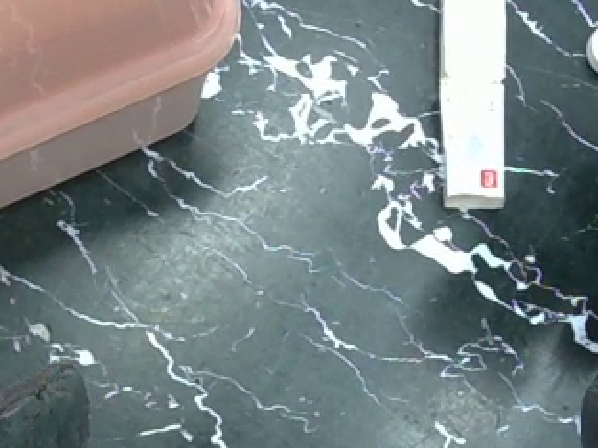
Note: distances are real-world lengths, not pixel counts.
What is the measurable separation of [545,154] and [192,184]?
0.168m

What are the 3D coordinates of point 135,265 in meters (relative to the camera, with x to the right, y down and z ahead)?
(-0.071, 0.019, 0.368)

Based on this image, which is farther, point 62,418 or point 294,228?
point 294,228

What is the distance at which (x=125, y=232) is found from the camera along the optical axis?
370mm

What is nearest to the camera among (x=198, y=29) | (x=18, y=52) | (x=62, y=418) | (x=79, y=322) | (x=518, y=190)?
(x=62, y=418)

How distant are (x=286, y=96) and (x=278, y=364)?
12.3 cm

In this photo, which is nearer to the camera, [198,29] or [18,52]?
[18,52]

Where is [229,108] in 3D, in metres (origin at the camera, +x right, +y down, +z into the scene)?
(-0.031, -0.052, 0.386)

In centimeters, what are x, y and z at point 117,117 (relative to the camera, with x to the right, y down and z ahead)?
(-6.4, -3.7, 30.3)

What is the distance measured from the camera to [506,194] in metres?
0.391

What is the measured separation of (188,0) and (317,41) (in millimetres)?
156

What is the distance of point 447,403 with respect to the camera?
36.9 cm

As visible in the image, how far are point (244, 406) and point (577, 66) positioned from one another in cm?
23.1

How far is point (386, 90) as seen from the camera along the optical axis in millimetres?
395

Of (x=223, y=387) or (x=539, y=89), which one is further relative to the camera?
(x=539, y=89)

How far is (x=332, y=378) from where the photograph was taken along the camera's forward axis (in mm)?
366

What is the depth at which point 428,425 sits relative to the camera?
14.41 inches

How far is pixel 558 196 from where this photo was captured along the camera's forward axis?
394 millimetres

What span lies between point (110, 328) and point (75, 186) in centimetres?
6.4

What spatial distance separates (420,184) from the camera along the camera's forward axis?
0.388 metres

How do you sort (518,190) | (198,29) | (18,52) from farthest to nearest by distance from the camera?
(518,190)
(198,29)
(18,52)

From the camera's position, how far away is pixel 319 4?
1.313ft

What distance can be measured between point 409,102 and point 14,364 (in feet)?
0.698
